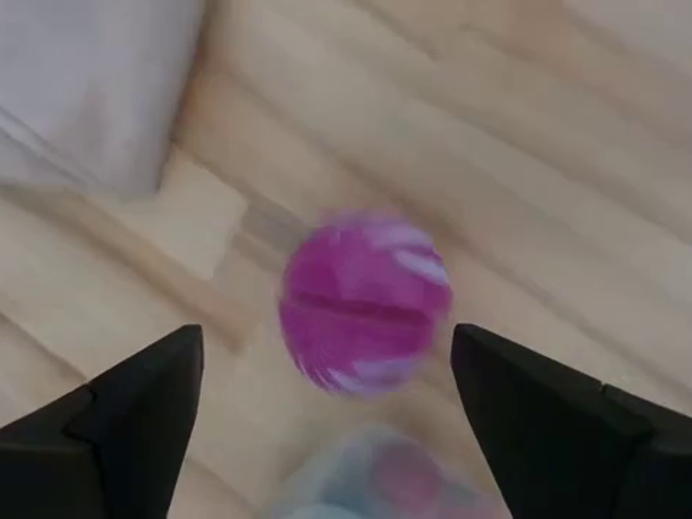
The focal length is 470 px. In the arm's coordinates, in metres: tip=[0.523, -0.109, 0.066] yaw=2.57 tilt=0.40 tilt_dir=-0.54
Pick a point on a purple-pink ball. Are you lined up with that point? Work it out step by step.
Purple-pink ball: pixel (365, 302)
Where the gripper would land: (356, 314)
Error right in the image ≈ 0.002 m
Error up in the image ≈ 0.004 m
Image right, in the arm's axes = (cos(yaw), sin(yaw)) = (cos(2.57), sin(2.57)) = (-0.841, 0.541)
Image up, in the arm's axes = (-sin(yaw), cos(yaw)) = (-0.541, -0.841)
Move = error right × image right + error up × image up = 0.002 × (-0.841, 0.541) + 0.004 × (-0.541, -0.841) = (-0.004, -0.002) m
Target = tip + move = (0.523, -0.109) + (-0.004, -0.002) = (0.519, -0.111) m
Length of the move = √((-0.004)² + (-0.002)²) = 0.004 m
Lined up (within 0.02 m)? 0.004 < 0.02, so yes
